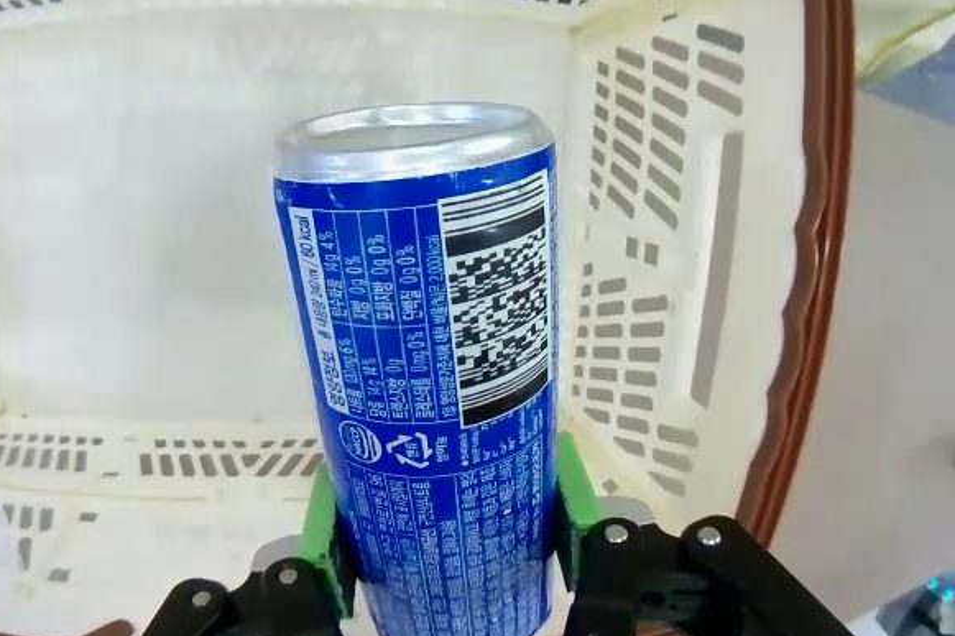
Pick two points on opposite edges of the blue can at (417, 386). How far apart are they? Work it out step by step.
Physical size ≈ 4.5 cm
Edge pixels: (315, 389), (555, 384)
Size in the image = √((555 - 315)² + (389 - 384)²) = 240 px
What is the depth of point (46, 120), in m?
0.273
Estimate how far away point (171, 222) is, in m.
0.305
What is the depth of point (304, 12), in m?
0.286
